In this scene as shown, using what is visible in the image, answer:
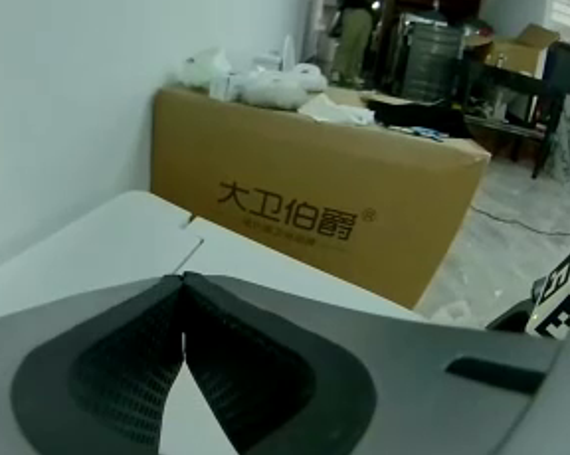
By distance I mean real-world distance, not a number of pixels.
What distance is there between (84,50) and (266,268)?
0.493 m

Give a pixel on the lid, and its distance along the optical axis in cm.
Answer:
(103, 246), 40.7 cm

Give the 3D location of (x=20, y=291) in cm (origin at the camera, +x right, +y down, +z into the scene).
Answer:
(-31.3, 10.8, 29.4)

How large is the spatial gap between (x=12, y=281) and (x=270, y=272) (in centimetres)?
36.7

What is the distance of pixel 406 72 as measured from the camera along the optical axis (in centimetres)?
294.1

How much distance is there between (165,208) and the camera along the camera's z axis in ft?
1.720

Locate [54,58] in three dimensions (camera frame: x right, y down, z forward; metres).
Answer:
(-0.356, -0.256, 0.324)

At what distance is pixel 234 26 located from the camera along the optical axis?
107.8cm

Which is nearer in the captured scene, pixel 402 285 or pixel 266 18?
pixel 402 285

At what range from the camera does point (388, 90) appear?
3515mm

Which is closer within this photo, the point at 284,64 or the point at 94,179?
the point at 94,179

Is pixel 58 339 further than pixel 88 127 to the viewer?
No

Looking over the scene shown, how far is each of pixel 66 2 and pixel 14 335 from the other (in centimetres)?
52.0

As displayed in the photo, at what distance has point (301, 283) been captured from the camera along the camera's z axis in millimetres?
487

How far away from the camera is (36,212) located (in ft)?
1.380

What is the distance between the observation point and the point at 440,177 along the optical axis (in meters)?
0.670

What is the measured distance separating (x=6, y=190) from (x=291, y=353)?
0.503 metres

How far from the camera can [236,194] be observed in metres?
0.759
